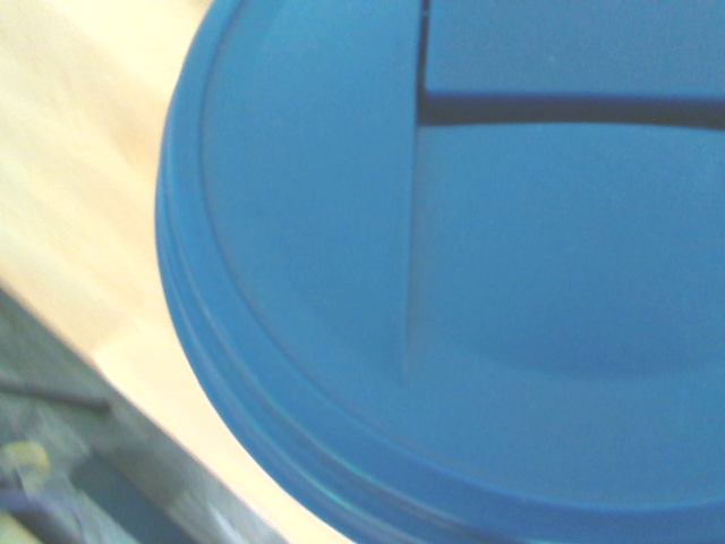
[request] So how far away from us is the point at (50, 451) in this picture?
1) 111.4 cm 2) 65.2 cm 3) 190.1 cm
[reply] 1
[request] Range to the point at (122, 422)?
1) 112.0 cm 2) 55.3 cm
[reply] 1
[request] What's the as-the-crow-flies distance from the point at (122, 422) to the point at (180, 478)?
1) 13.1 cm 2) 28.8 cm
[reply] 1
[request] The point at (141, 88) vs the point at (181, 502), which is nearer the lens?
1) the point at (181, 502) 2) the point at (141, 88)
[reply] 2
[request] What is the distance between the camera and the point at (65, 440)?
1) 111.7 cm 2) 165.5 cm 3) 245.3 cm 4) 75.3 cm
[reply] 1
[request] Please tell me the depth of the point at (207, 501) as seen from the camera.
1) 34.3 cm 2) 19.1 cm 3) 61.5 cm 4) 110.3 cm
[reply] 4
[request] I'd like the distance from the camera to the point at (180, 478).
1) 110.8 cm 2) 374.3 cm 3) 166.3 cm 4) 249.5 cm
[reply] 1
